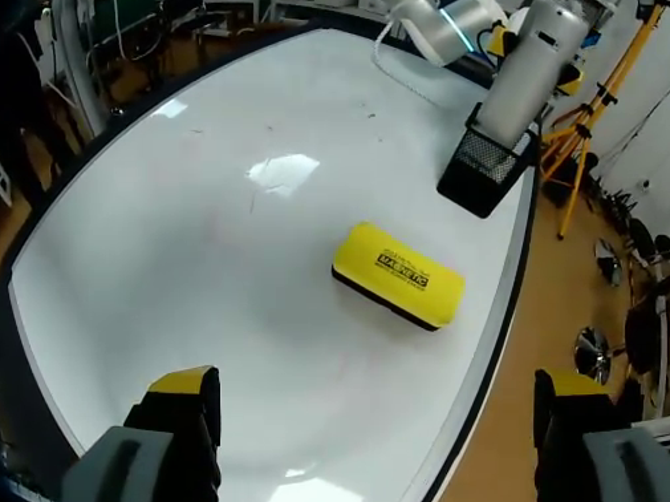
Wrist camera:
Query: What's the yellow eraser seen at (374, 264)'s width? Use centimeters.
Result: 5.2 centimeters
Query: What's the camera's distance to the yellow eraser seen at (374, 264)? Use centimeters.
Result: 22.6 centimeters
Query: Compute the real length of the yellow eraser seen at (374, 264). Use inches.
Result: 4.3 inches
